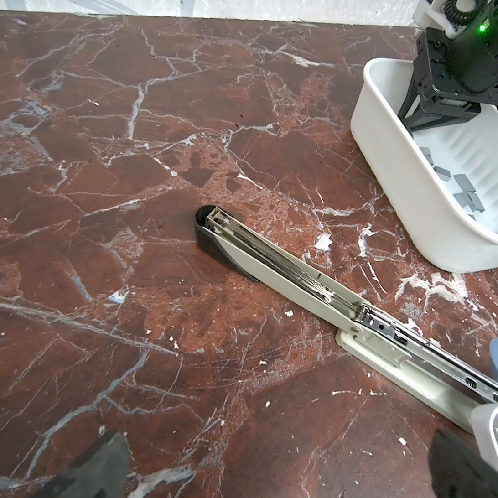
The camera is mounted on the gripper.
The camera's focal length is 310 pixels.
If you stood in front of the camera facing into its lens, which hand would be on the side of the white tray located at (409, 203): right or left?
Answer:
left
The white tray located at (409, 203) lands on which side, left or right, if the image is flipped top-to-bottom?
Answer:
right
